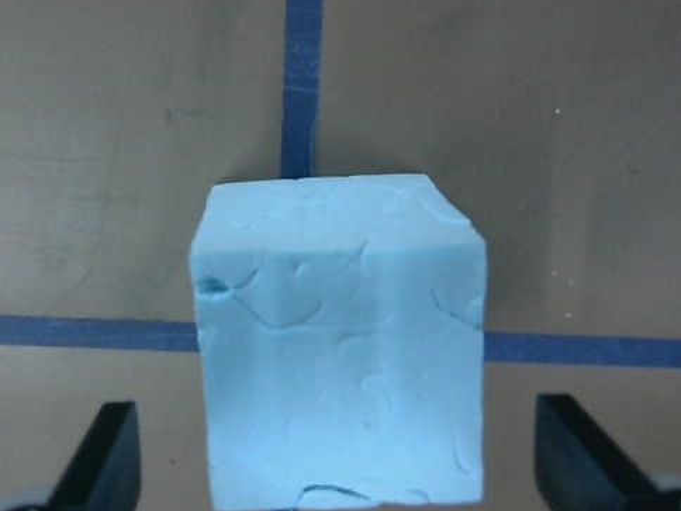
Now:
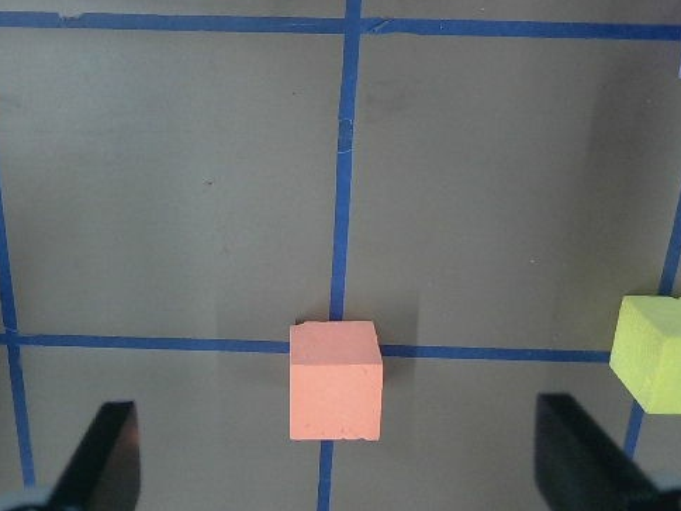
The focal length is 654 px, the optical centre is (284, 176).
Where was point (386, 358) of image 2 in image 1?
out of view
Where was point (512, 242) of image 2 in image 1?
out of view
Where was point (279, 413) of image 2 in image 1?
out of view
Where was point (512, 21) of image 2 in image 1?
[627, 338]
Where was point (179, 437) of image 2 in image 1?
out of view
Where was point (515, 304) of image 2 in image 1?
out of view
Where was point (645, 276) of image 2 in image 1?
out of view
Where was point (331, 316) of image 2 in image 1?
out of view
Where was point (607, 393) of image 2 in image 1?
out of view
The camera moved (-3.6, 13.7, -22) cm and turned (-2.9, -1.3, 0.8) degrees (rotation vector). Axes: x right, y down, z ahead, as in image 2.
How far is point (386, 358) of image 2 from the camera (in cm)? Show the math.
Same point in image 1: out of view, so can't triangulate
Depth ≈ 49.8 cm
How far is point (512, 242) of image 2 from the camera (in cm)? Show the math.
Same point in image 1: out of view, so can't triangulate
Depth ≈ 46.6 cm
